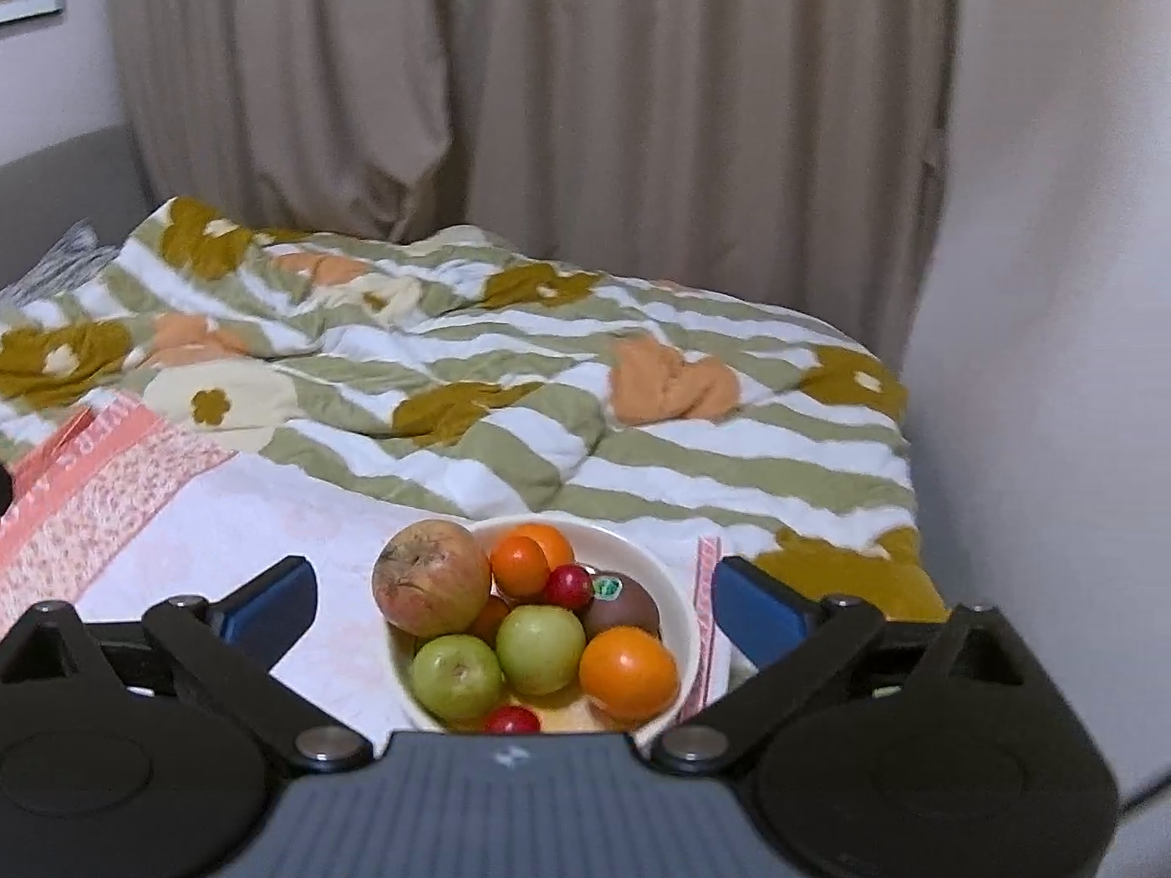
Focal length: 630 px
[request] How much is the width of the big reddish apple at 432,579?
[reply] I'd put it at 70 millimetres.
[request] Which has more distance from the camera: the white bowl at 665,586 or the big reddish apple at 432,579?
[reply] The white bowl is farther.
[request] How far apart are the sticker at 607,588 and the big reddish apple at 432,579 in real space, point to point?
[reply] It comes to 113 millimetres.
